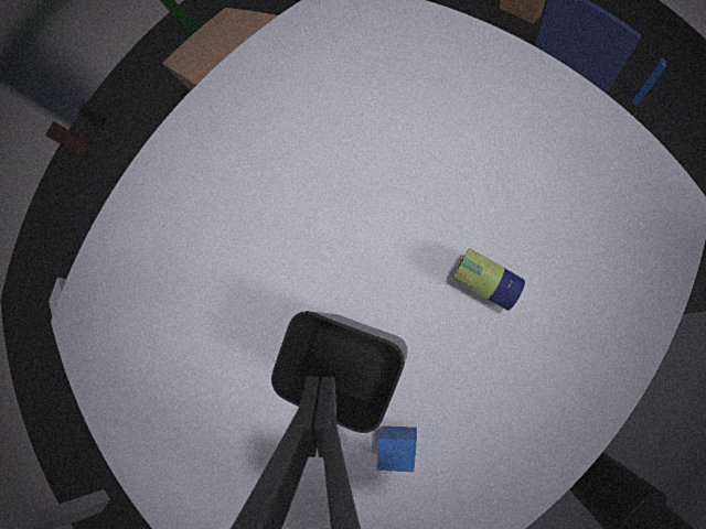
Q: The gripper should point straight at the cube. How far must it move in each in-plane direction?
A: right 5.3 cm, then down 12.3 cm
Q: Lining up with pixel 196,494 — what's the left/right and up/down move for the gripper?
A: left 20.4 cm, then down 29.4 cm
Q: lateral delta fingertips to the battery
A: right 13.0 cm
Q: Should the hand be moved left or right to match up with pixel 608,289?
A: right
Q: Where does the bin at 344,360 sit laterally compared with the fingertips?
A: right 0.4 cm
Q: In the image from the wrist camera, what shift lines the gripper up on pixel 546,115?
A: right 25.3 cm, then up 18.6 cm
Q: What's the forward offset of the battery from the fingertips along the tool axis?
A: 11.5 cm
